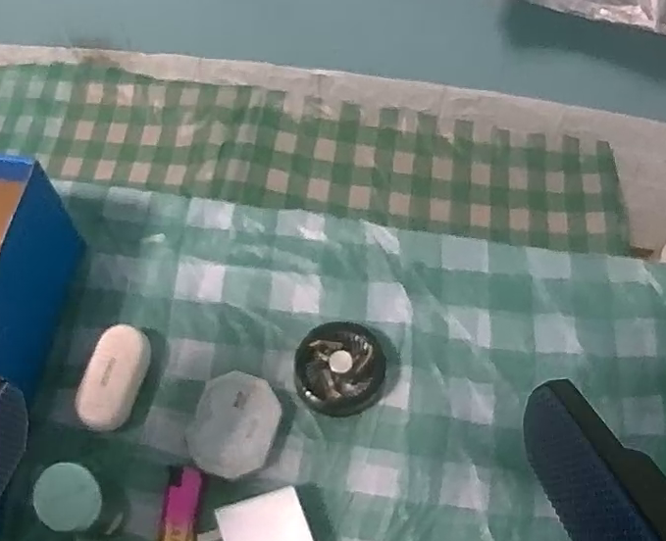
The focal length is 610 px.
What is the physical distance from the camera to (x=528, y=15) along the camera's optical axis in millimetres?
744

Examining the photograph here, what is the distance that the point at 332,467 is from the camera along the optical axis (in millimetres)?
377

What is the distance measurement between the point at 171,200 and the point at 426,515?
299 mm

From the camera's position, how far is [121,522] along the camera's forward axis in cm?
35.0

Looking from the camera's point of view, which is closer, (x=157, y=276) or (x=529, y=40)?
(x=157, y=276)

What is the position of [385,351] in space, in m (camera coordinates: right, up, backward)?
(0.037, -0.056, -0.414)

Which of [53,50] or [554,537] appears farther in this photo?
[53,50]

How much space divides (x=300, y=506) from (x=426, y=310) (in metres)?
0.165

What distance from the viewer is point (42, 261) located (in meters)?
0.369

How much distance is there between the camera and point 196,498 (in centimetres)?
35.4

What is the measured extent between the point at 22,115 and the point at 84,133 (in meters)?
0.136

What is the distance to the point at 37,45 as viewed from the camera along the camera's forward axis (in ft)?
3.023

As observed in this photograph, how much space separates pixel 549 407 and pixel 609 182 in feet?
2.906

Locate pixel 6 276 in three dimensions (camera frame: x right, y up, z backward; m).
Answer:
(-0.193, -0.007, -0.323)

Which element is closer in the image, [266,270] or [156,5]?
[266,270]

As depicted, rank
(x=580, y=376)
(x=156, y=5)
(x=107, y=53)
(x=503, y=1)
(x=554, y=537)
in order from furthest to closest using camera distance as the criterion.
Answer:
(x=107, y=53) → (x=156, y=5) → (x=503, y=1) → (x=580, y=376) → (x=554, y=537)

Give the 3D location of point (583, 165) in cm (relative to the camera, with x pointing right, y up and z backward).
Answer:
(40.1, 15.9, -89.5)

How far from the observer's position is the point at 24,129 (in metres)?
0.911

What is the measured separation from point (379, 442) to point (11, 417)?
31.1cm

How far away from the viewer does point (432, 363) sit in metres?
0.411

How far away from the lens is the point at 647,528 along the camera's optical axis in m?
0.071

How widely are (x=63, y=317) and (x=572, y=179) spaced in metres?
0.761

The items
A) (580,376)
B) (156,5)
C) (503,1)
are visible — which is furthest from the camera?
(156,5)
